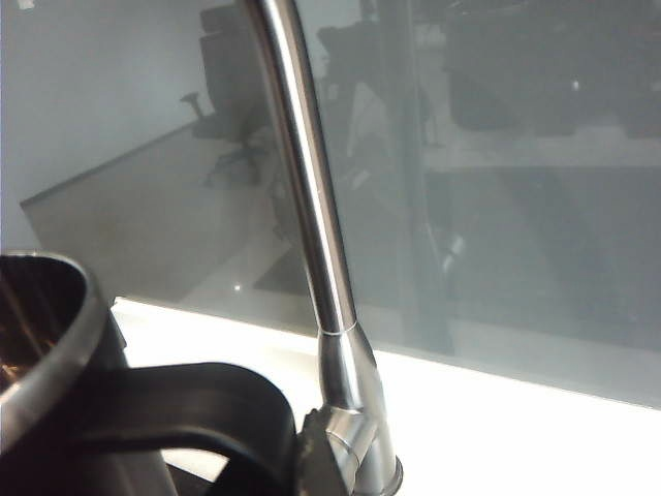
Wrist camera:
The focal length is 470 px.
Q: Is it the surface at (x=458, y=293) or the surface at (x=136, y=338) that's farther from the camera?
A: the surface at (x=136, y=338)
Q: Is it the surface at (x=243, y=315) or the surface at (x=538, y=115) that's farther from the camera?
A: the surface at (x=243, y=315)
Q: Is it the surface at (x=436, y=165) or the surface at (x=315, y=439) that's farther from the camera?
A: the surface at (x=436, y=165)
